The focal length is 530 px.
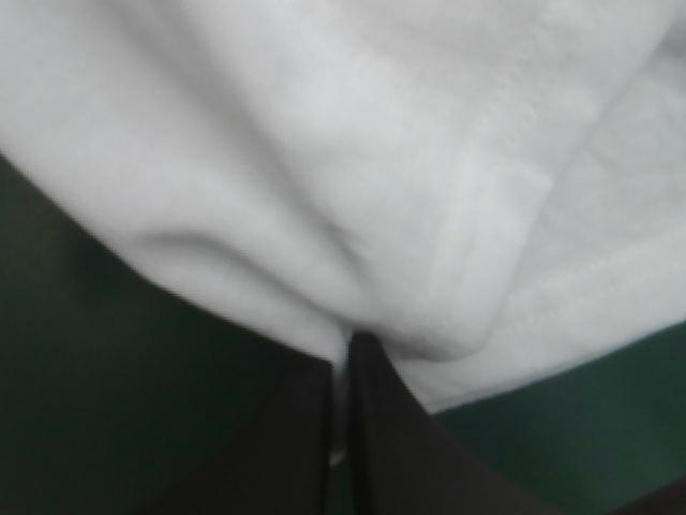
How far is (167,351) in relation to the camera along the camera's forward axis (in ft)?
0.385

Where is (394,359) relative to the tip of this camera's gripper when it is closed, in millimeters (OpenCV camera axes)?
(11, -2, 2)

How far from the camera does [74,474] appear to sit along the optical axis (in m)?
0.126

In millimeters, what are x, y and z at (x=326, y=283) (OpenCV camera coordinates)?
(-3, 11, 112)

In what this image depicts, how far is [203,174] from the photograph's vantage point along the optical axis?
0.105 meters

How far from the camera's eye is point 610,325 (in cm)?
12.5

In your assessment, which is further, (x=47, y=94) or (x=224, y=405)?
(x=224, y=405)

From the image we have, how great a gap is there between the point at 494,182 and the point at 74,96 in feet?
0.285

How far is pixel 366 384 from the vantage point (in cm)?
9.2

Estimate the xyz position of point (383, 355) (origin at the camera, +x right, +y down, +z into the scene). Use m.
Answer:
(0.009, 0.024, 0.103)

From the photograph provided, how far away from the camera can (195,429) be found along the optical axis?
125 millimetres

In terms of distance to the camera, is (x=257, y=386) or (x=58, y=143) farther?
(x=257, y=386)

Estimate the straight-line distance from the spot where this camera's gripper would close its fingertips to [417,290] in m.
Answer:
0.025

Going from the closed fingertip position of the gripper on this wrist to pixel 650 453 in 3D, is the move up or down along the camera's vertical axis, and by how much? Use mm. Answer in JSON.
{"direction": "down", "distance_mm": 26}

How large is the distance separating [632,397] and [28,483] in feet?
0.482

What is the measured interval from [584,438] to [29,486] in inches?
5.34

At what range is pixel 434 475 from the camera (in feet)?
0.217

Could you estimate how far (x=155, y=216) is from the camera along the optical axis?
0.338 feet

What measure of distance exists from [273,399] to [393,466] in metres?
0.026

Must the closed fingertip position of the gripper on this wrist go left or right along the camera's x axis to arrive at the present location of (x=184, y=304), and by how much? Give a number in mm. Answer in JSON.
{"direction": "left", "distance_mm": 34}

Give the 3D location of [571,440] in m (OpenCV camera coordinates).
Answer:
(0.059, 0.053, 0.135)

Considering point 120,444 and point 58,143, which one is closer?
point 58,143

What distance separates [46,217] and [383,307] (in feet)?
0.231

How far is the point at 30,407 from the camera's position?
0.120 m
